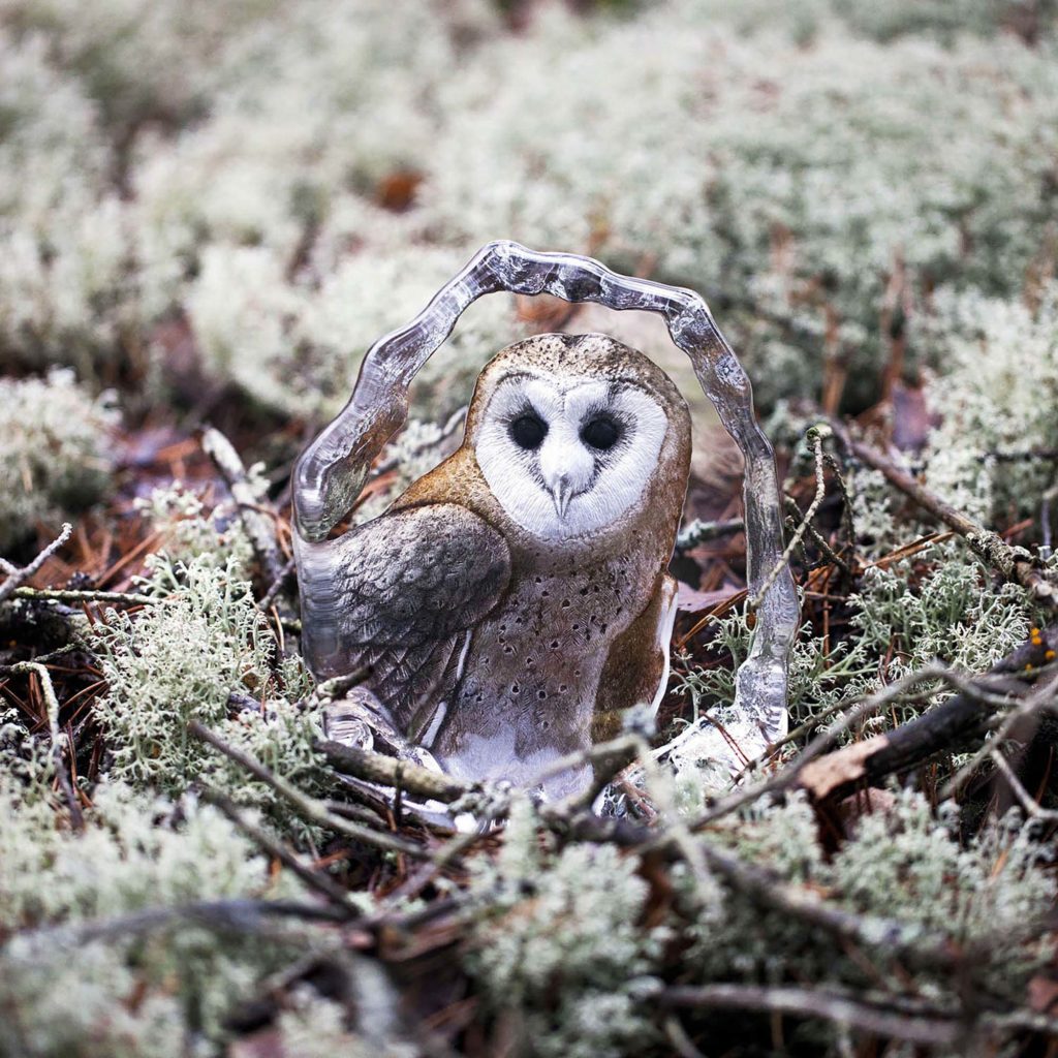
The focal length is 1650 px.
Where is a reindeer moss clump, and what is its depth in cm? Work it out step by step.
Position in the image: (201, 689)
Opposite edges: (144, 585), (303, 835)
Span in pixels = √((303 - 144)² + (835 - 585)²) = 296 px
Real span ≈ 8.0 cm
Distance from the camera = focal length · real span / span in pixels = 1650 · 8.0 / 296 = 44.6 cm
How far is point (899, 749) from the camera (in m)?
0.415
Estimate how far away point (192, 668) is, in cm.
44.1
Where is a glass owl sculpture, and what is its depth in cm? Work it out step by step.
Position in the image: (531, 538)
Opposite edges: (446, 767), (628, 280)
Span in pixels = √((628 - 446)² + (767 - 280)²) = 520 px
Real span ≈ 14.1 cm
Distance from the camera = focal length · real span / span in pixels = 1650 · 14.1 / 520 = 44.7 cm
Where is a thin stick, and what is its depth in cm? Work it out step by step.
Position in the image: (191, 913)
Opposite edges: (17, 935), (344, 910)
Span in pixels = √((344 - 17)² + (935 - 910)²) = 328 px
Real span ≈ 7.0 cm
Distance from the camera = focal length · real span / span in pixels = 1650 · 7.0 / 328 = 35.2 cm
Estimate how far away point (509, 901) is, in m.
0.370
